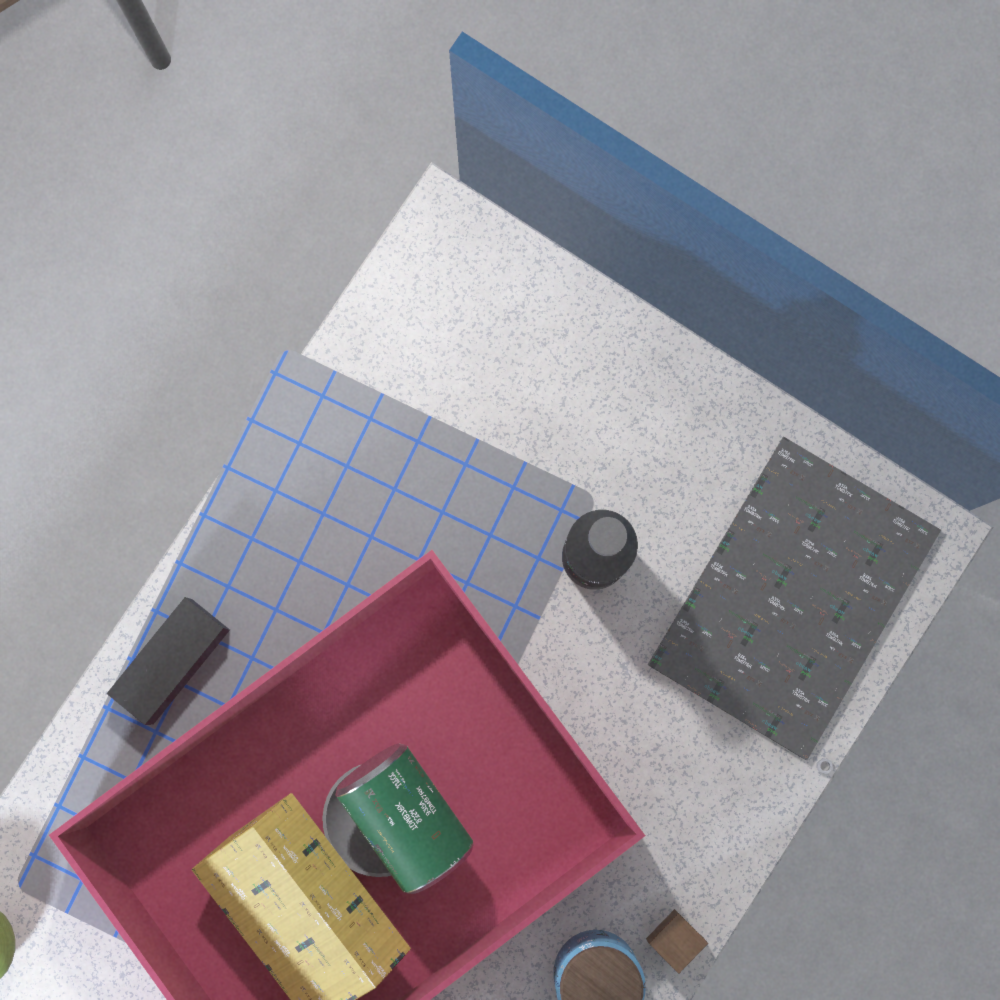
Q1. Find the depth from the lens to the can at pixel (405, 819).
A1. 5.5 feet

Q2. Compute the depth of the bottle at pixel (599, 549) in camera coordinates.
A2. 5.1 feet

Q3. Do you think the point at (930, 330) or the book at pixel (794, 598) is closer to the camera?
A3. The book at pixel (794, 598)

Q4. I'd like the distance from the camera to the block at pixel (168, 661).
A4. 5.7 feet

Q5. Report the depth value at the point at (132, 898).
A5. 5.7 feet

